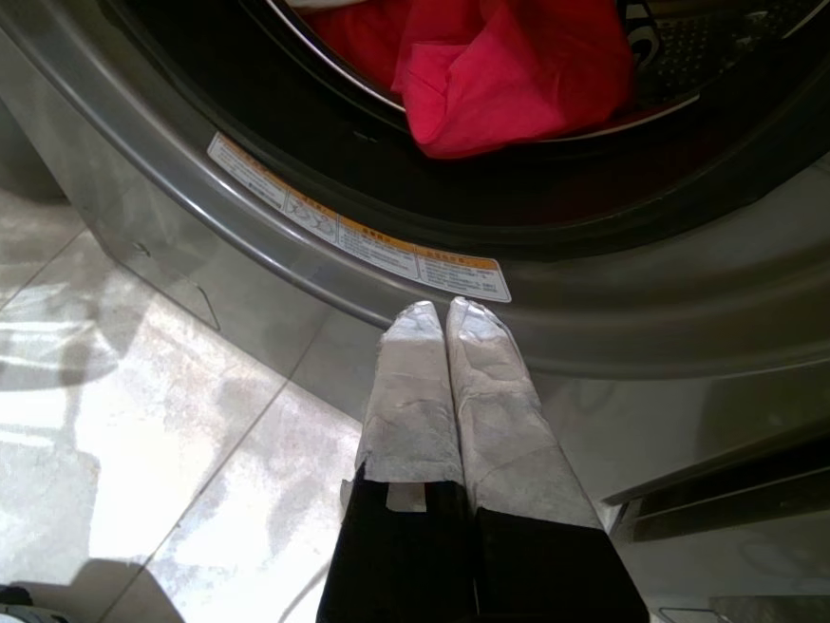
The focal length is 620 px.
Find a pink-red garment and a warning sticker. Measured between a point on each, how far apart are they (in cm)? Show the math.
Pink-red garment: pixel (506, 69), depth: about 35.3 cm
Warning sticker: pixel (460, 273), depth: about 41.4 cm
Gap across the image: about 11.3 cm
Depth gap = 41.4 - 35.3 = 6.1 cm
Straight-line distance = sqrt(gap across the image^2 + depth gap^2) = sqrt(11.3^2 + 6.1^2) = 12.8 cm
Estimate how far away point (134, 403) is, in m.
0.718
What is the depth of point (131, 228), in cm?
59.5
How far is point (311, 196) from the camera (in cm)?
42.0
